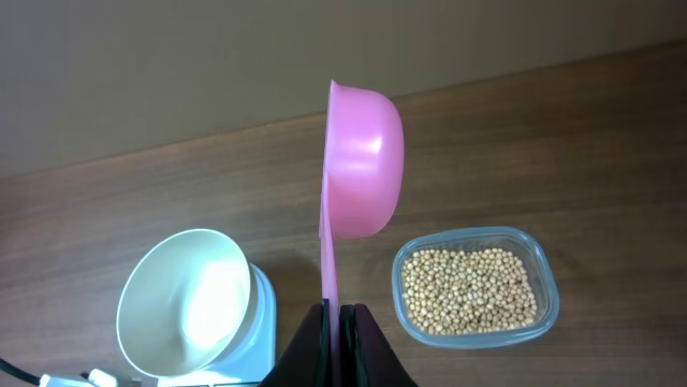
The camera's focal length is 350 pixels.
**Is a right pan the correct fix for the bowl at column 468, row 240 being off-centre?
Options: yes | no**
yes

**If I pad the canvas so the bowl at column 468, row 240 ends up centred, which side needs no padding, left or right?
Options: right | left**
left

